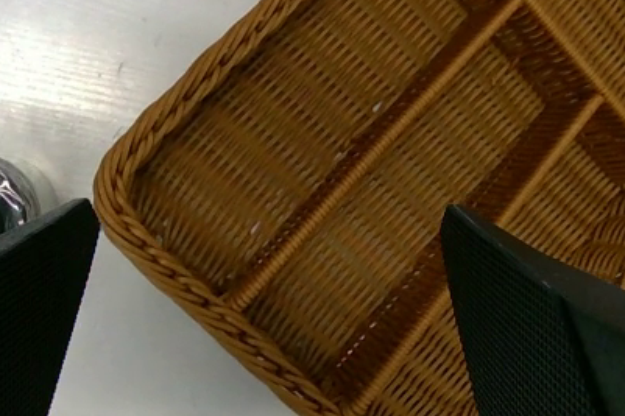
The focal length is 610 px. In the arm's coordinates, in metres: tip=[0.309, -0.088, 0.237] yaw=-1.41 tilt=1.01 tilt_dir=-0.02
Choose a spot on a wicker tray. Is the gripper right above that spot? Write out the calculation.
Wicker tray: pixel (512, 41)
Going straight down, the gripper lands at: (177, 205)
Offset right in the image ~ 0.213 m
Offset up in the image ~ 0.110 m
Image right, in the arm's axes = (cos(yaw), sin(yaw)) = (cos(-1.41), sin(-1.41)) = (0.160, -0.987)
Image up, in the arm's axes = (-sin(yaw), cos(yaw)) = (0.987, 0.160)
Move = offset right * image right + offset up * image up = 0.213 * (0.160, -0.987) + 0.110 * (0.987, 0.160) = (0.143, -0.193) m
Goal = tip + move = (0.309, -0.088) + (0.143, -0.193) = (0.452, -0.281) m
Length of the move = sqrt(0.143**2 + (-0.193)**2) = 0.240 m
Lined up (within 0.02 m)? 0.240 >= 0.02, so no
